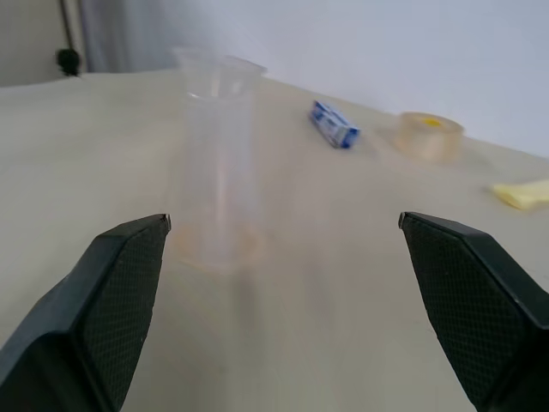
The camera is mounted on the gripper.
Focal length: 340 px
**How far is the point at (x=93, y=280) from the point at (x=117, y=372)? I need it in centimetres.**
Approx. 2.0 cm

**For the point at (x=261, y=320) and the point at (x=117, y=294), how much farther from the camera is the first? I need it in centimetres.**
Approx. 16.6 cm

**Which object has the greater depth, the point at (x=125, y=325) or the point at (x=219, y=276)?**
The point at (x=219, y=276)

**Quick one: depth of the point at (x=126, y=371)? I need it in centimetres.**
Approx. 7.0 cm

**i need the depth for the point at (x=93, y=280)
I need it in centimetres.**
Approx. 6.2 cm

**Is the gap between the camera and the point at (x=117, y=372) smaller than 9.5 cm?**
Yes

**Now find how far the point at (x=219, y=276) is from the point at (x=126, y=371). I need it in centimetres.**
Approx. 19.9 cm

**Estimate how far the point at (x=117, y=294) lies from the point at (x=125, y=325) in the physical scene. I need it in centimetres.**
Approx. 0.8 cm

